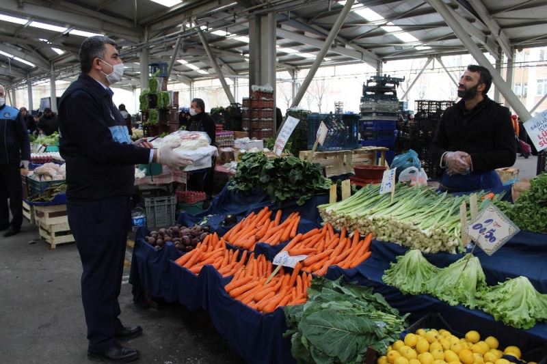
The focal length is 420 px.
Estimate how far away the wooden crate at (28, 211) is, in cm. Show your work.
Edge pixels: (26, 201), (29, 222)
Real size ≈ 33.6 cm
Size in the image = √((29 − 26)² + (222 − 201)²) = 21 px
Distance = focal length × real size / size in the image = 420 × 33.6 / 21 = 672.0 cm
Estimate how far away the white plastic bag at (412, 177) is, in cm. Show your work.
Edge pixels: (398, 178), (427, 178)
Real size ≈ 29.8 cm
Size in the image = 427 − 398 = 29 px
Distance = focal length × real size / size in the image = 420 × 29.8 / 29 = 431.6 cm
